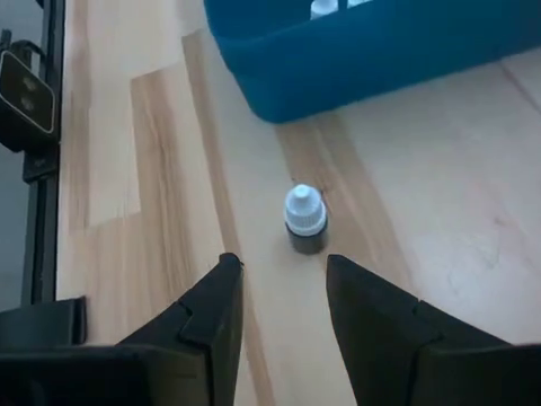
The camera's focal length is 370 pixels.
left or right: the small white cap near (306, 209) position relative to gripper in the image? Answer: right
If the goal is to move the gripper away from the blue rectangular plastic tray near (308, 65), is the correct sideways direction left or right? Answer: left
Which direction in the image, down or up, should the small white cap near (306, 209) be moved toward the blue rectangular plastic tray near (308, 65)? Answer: up
